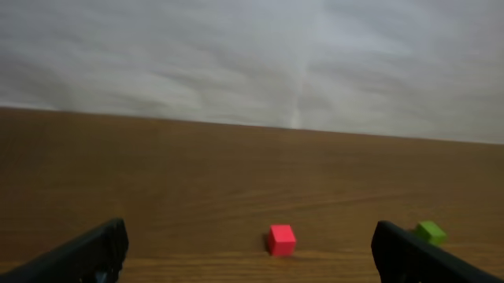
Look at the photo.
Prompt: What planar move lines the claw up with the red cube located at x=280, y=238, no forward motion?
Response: right: 3.2 cm, down: 16.8 cm

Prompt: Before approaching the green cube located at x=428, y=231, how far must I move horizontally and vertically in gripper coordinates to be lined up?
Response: right: 24.8 cm, down: 20.4 cm

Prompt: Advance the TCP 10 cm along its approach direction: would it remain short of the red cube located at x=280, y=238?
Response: yes

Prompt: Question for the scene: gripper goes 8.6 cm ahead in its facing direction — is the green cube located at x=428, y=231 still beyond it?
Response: yes

